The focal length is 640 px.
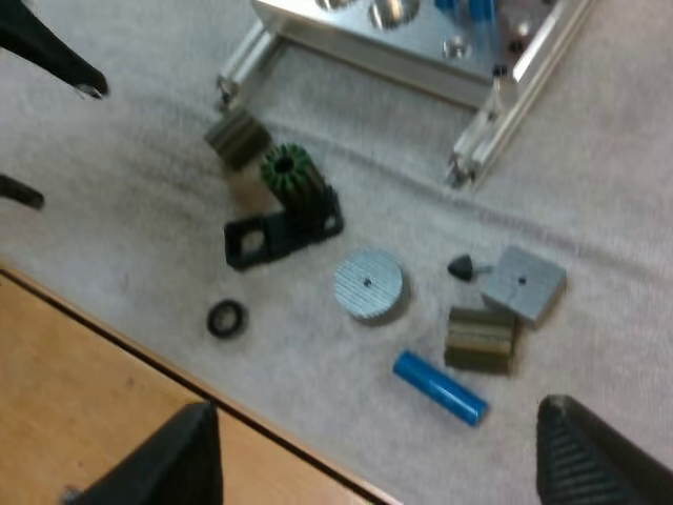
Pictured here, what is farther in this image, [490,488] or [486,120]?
[486,120]

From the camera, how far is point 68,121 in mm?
607

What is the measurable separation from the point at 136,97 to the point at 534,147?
360mm

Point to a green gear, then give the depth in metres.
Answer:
(294, 179), 0.472 metres

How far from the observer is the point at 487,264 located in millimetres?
446

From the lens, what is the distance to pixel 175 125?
1.869 feet

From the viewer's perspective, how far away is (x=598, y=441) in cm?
8.9

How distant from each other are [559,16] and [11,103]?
51.6cm

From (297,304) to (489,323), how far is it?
5.75 inches

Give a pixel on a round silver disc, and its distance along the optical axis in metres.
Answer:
[369, 284], 0.439 metres

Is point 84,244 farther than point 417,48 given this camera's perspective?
Yes

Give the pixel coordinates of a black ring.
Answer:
(226, 317)

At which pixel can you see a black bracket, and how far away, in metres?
(279,234), 0.490 metres

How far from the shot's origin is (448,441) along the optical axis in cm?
41.2

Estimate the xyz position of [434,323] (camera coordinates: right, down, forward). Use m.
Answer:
(0.062, 0.042, 0.442)

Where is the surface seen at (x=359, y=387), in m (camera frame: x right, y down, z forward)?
(0.010, 0.086, 0.440)

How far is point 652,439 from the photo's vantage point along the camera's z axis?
382mm

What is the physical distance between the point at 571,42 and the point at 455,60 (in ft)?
0.346

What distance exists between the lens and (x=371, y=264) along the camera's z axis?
444mm

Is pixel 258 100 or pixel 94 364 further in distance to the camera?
pixel 258 100

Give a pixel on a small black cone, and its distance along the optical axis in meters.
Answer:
(461,266), 0.442 meters

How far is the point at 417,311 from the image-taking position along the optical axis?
448mm
